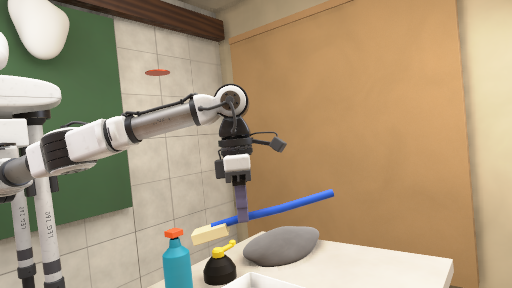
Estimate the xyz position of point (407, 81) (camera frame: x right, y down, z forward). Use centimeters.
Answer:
(83.7, -34.5, 171.1)

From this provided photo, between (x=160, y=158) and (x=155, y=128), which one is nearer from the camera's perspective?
(x=155, y=128)

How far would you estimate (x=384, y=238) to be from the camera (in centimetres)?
185.5

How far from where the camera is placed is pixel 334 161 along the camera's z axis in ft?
6.615

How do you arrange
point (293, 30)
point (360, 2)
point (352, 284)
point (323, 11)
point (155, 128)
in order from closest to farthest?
point (155, 128)
point (352, 284)
point (360, 2)
point (323, 11)
point (293, 30)

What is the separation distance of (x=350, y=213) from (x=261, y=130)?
0.876m

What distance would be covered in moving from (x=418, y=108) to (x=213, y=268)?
1392 millimetres

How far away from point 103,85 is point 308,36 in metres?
1.327

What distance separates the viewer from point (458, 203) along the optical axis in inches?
63.22

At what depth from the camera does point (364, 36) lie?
1.837 metres

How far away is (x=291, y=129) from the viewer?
86.67 inches

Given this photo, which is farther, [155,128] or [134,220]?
[134,220]

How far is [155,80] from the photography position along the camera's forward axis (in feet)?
7.213

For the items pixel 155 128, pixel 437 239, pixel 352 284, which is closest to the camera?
pixel 155 128

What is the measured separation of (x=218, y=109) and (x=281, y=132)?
1695 mm

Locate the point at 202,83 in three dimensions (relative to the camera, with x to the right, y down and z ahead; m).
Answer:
(-0.439, -0.497, 2.543)

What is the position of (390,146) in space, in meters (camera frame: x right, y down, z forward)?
(0.778, 0.014, 1.793)

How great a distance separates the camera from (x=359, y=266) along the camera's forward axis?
0.934 meters

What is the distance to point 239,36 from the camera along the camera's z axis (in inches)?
95.29

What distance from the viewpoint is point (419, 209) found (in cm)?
172.3

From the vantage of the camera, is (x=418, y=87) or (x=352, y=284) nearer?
(x=352, y=284)

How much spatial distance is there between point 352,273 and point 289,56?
1610 mm

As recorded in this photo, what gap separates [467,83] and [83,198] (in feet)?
7.073
